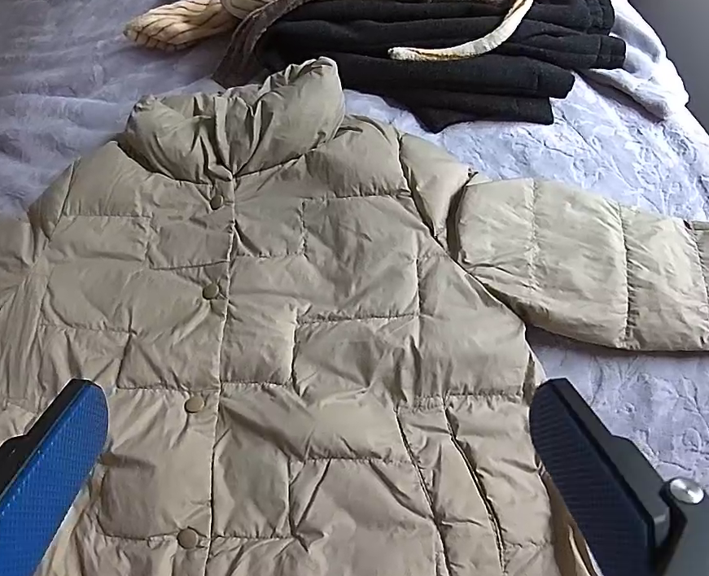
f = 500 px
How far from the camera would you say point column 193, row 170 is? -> Its depth is about 47.6 cm.
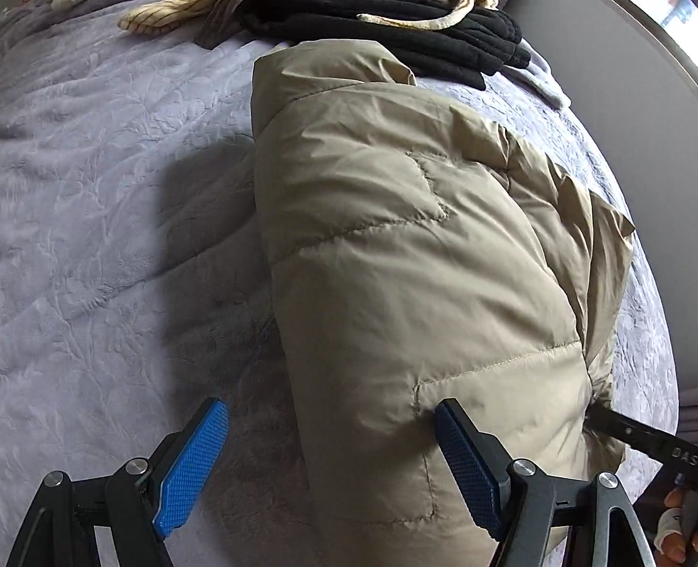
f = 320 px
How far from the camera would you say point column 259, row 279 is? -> Its depth is about 24.0 cm.
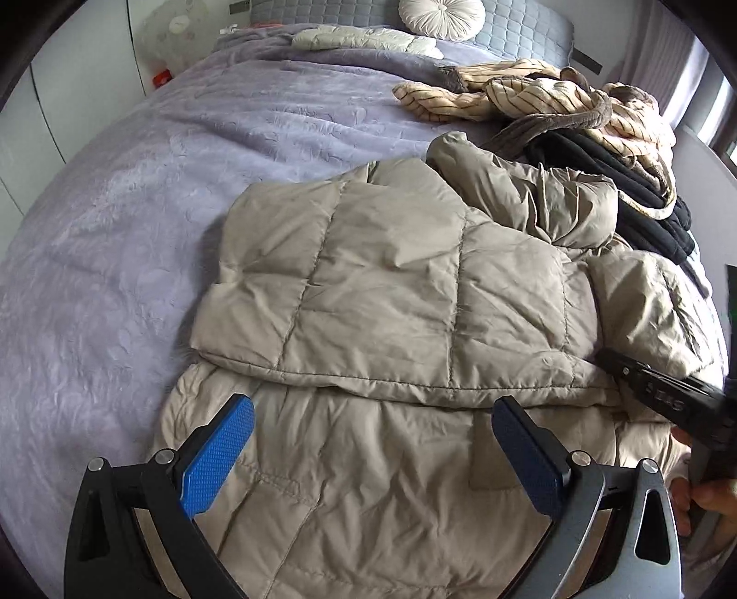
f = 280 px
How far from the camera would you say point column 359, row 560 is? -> Its depth is about 11.2 cm.
